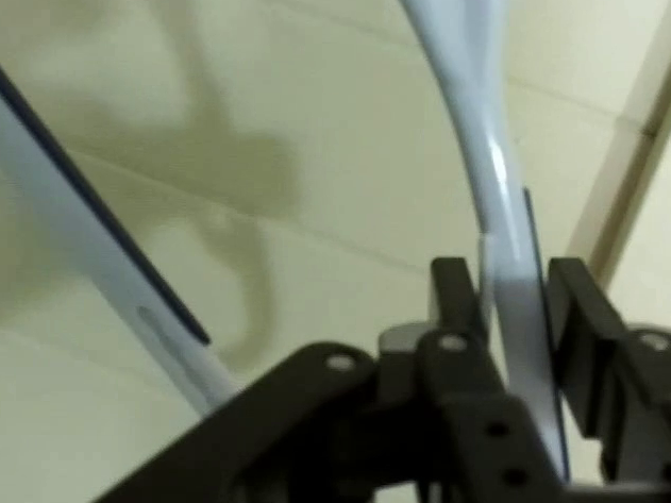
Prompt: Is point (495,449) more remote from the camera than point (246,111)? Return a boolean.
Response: false

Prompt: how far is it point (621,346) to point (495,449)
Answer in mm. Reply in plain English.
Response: About 44 millimeters.

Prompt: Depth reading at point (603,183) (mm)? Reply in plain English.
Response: 304 millimeters or so.

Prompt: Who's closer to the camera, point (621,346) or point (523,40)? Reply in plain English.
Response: Point (621,346) is closer.

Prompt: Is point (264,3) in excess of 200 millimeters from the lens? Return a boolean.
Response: true

